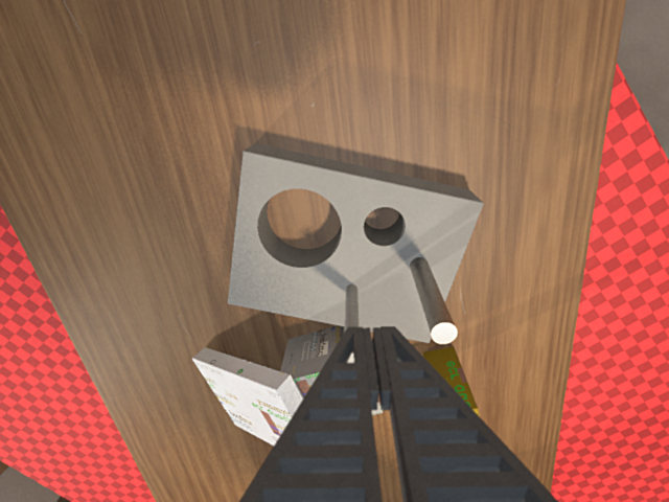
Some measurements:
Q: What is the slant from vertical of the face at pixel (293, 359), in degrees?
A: approximately 0 deg
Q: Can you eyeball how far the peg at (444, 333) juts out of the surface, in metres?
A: approximately 0.070 m
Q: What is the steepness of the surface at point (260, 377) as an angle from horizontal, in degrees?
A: approximately 90 deg
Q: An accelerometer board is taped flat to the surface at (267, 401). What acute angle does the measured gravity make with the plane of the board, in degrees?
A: approximately 55 deg
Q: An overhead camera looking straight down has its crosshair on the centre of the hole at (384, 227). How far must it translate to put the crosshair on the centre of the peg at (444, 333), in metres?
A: approximately 0.034 m
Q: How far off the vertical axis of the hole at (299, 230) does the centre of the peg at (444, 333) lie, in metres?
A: approximately 0.078 m
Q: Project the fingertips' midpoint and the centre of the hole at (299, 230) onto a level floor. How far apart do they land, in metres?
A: approximately 0.041 m
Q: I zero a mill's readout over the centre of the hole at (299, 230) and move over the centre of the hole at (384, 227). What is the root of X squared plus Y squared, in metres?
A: approximately 0.052 m
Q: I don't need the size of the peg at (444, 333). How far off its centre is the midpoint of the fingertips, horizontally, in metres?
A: approximately 0.055 m
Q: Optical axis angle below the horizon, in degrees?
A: approximately 65 deg
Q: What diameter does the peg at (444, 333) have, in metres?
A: approximately 0.012 m
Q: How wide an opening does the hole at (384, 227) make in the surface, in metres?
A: approximately 0.025 m
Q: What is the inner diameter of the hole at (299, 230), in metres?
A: approximately 0.052 m
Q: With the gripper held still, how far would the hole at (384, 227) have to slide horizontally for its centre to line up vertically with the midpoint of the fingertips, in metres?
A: approximately 0.020 m
